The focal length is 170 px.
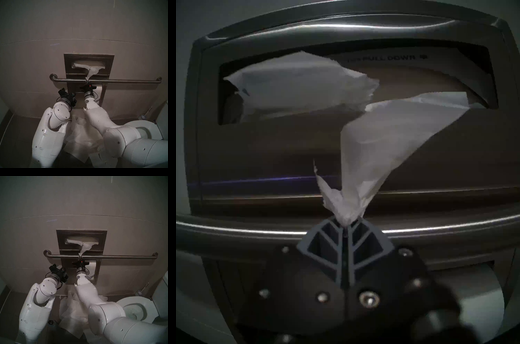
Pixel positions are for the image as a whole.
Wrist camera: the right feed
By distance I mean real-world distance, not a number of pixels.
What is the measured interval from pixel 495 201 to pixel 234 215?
0.314 metres

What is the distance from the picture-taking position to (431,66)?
0.190 meters

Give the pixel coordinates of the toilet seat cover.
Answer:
(375, 154)

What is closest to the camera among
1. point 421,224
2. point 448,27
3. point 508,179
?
point 421,224

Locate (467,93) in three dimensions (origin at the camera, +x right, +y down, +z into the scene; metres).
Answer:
(0.150, -0.098, 0.188)

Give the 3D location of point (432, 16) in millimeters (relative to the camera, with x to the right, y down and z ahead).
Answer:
(94, -173, 151)

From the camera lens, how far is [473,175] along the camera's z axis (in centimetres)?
17.5

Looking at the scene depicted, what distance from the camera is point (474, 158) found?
17.1cm

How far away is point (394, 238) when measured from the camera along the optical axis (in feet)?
0.367

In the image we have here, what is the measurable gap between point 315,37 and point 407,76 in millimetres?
115

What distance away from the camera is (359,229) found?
0.103m

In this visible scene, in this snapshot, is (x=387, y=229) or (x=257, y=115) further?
(x=257, y=115)

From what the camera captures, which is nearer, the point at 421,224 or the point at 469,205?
the point at 421,224

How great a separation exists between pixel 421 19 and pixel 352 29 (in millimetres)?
79

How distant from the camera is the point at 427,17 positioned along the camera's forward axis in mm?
151

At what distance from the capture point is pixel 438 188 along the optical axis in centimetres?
18.2

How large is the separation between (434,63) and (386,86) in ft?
0.223

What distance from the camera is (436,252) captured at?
4.22 inches
